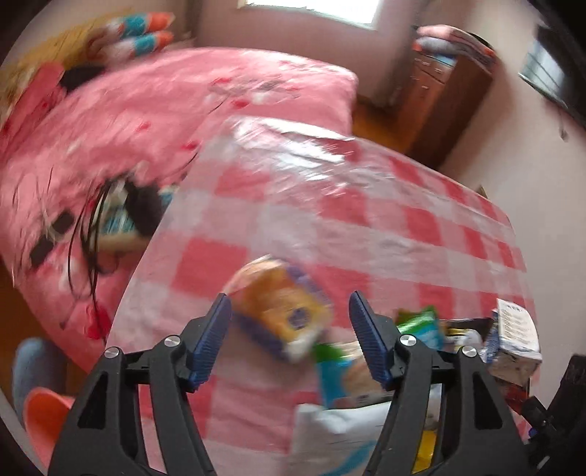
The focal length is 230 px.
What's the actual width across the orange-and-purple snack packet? around 3.1 inches
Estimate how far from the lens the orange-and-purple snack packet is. around 6.1 inches
